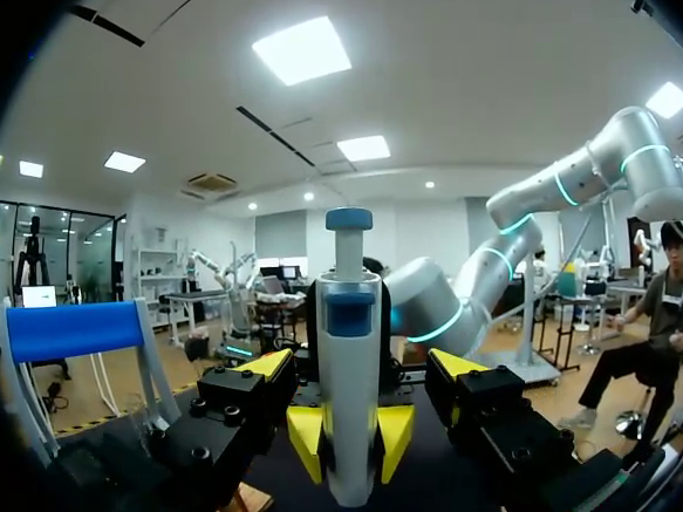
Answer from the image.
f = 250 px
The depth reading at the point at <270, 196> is 4.70 m.
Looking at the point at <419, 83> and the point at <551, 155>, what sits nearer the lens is the point at <419, 83>.
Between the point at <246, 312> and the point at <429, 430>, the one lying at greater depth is the point at <246, 312>.
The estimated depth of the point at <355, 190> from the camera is 4.65 m.
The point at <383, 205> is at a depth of 5.35 m.
